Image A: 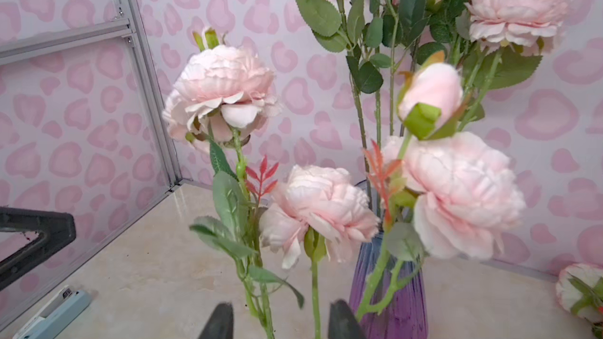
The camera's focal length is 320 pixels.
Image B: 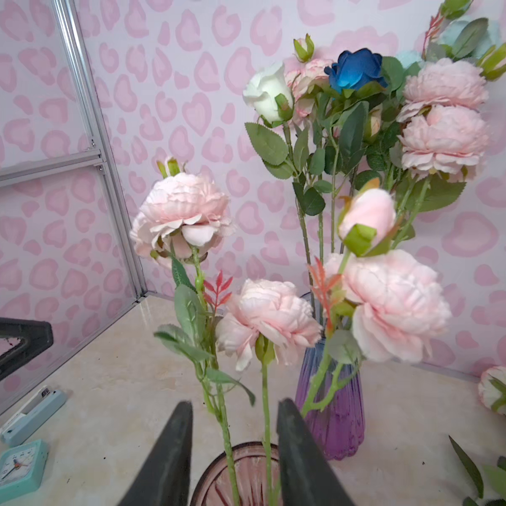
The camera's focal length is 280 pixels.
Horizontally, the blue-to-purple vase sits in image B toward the right.
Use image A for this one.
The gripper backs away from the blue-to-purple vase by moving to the left.
